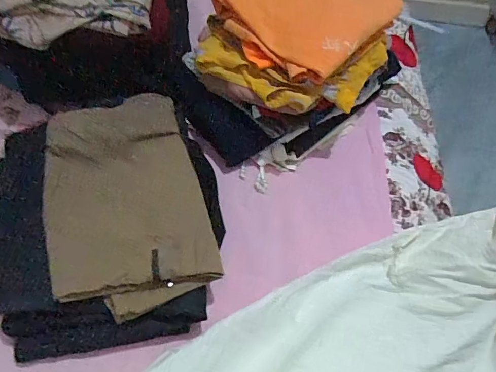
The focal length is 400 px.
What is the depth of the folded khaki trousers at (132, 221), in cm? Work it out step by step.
Edge pixels: (132, 96), (132, 319)
Physical size ≈ 29.5 cm
Size in the image = 319 − 96 = 223 px
Distance = focal length × physical size / size in the image = 400 × 29.5 / 223 = 52.9 cm
